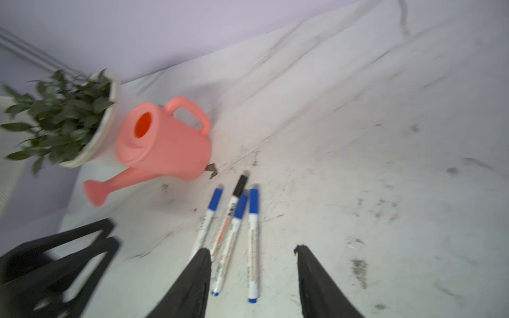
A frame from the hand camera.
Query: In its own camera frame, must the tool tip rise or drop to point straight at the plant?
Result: up
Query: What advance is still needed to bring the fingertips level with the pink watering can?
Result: 6.7 in
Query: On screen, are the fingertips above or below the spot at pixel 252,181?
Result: below
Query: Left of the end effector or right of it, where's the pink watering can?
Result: left
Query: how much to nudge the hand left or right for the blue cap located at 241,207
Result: left: 0.5 in
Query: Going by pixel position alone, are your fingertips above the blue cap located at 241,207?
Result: no
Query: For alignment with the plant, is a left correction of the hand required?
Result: yes
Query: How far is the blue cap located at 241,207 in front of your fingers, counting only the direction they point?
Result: 5.9 in
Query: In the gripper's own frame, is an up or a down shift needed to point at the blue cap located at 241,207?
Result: down
